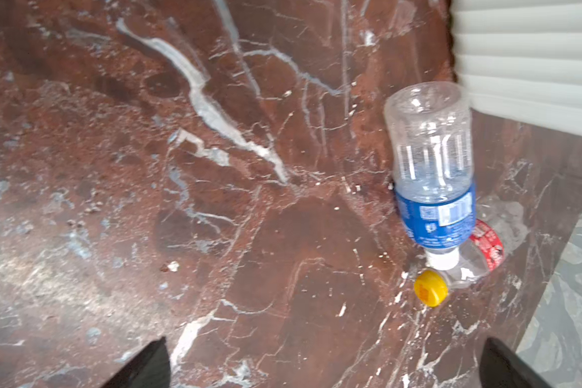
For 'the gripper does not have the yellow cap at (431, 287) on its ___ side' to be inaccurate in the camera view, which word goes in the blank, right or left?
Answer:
right
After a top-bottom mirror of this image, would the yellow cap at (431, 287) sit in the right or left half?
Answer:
right
